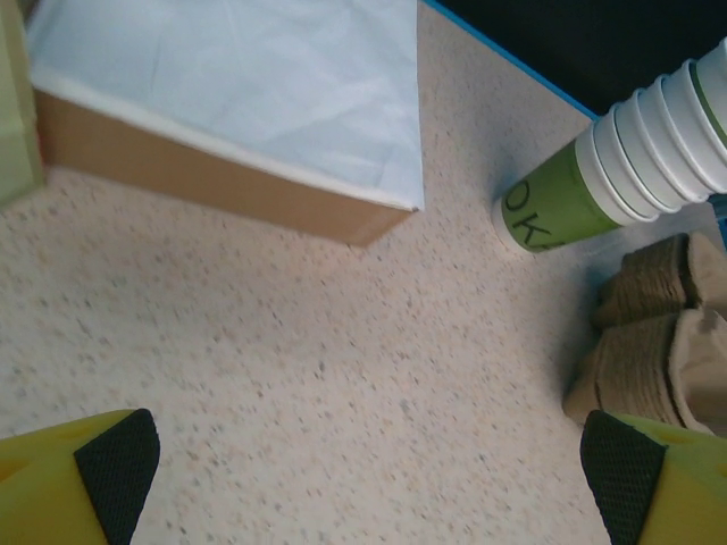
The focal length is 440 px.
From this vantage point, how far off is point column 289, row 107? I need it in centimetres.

24.1 centimetres from the camera.

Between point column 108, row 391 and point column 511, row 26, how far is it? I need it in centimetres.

Around 57.0 centimetres.

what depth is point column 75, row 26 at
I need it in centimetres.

19.1 centimetres or so.

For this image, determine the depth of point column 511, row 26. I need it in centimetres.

Roughly 53.4 centimetres.

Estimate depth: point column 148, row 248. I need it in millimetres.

Approximately 235 millimetres.

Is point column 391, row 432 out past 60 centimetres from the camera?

No.

